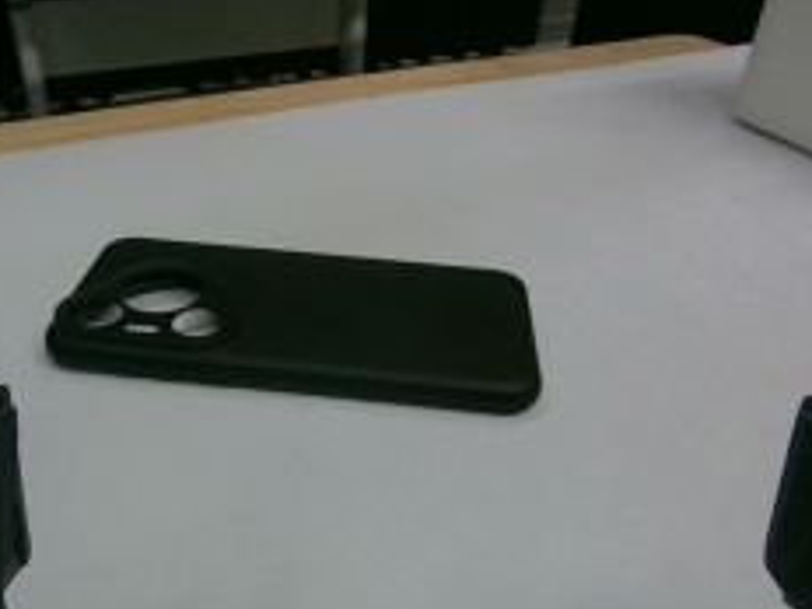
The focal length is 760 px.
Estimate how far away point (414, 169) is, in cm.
38.6
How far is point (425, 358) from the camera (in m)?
0.248
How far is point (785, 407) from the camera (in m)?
0.252
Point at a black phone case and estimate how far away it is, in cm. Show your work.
Position in the image: (278, 320)
Edges: (68, 298), (534, 346)
Size in the image = sqrt((534 - 68)^2 + (346 - 298)^2) = 468 px
Physical size ≈ 16.1 cm
Depth = focal length * physical size / size in the image = 760 * 16.1 / 468 = 26.1 cm
